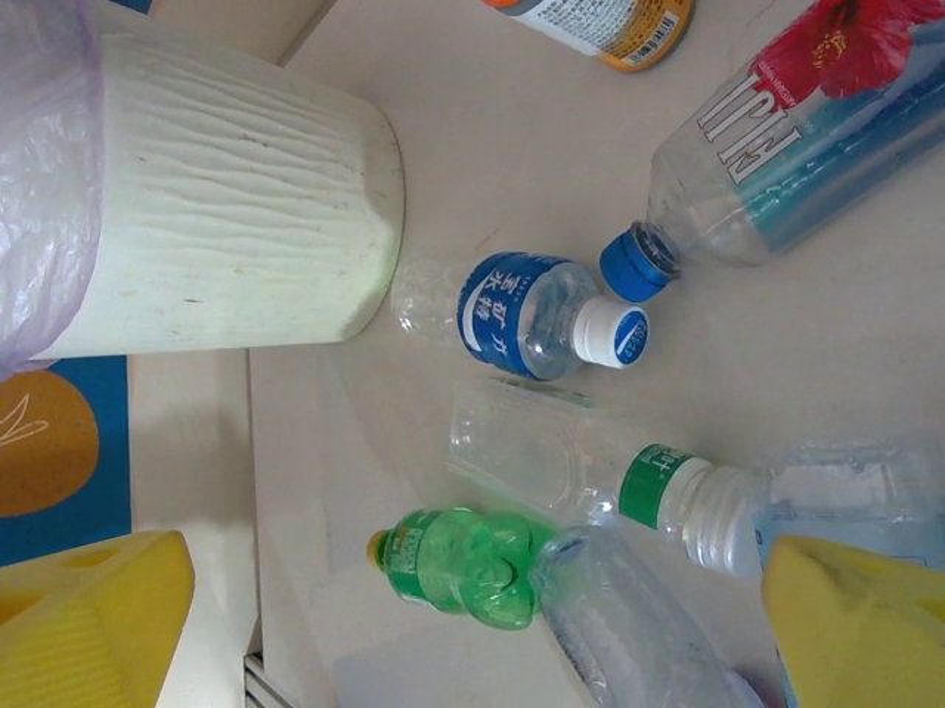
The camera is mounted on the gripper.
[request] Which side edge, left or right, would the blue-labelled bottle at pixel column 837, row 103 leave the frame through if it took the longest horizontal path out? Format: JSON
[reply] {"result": "left"}
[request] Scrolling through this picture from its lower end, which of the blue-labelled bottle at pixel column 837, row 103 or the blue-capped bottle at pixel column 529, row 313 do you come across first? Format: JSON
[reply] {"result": "the blue-capped bottle"}
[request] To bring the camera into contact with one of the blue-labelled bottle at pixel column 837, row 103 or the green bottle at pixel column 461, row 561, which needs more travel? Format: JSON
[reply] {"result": "the green bottle"}
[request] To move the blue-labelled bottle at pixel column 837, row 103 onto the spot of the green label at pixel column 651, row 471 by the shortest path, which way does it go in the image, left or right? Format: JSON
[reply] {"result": "left"}
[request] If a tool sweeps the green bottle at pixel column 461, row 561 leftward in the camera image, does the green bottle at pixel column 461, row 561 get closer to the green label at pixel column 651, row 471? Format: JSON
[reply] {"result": "no"}
